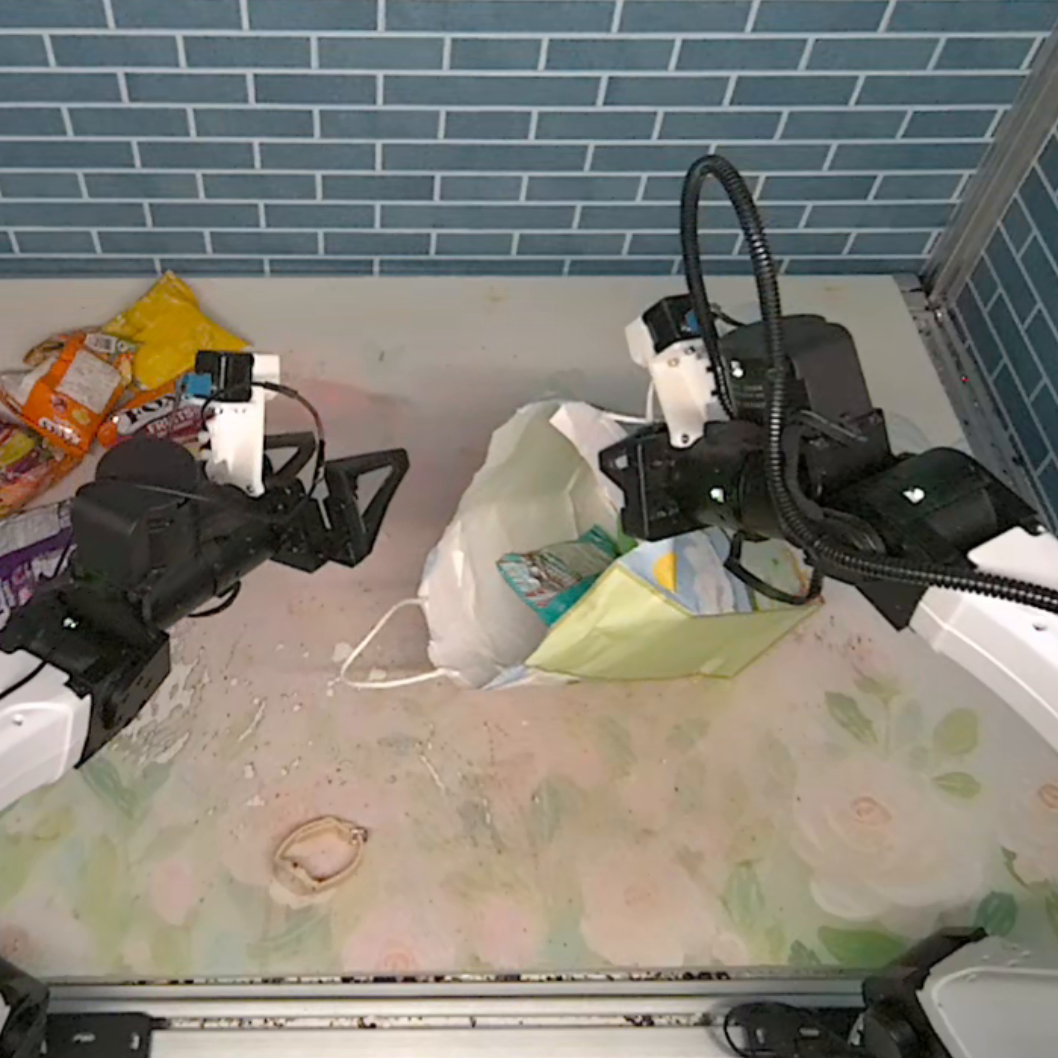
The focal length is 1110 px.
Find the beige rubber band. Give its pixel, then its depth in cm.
(295, 881), 82.0 cm
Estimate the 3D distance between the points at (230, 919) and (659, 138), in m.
0.82
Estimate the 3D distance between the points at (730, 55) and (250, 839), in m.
0.82
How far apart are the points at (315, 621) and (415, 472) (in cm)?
28.3
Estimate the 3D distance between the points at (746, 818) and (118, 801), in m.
0.49
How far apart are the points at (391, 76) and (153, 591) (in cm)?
61.4
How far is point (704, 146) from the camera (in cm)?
115.5
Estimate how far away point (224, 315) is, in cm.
123.9
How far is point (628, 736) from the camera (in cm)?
91.3
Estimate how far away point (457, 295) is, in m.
1.25
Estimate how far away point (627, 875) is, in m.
0.84
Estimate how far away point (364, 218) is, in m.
1.23
